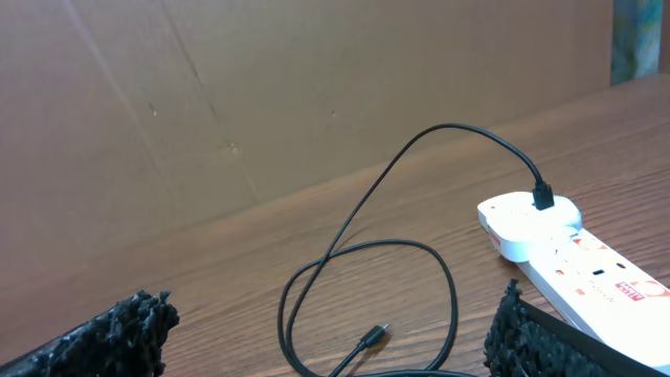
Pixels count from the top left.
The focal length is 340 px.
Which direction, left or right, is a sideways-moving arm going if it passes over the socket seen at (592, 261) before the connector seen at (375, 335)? left
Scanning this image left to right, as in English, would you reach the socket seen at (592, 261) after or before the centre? after
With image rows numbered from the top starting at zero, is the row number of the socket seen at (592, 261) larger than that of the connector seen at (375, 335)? no
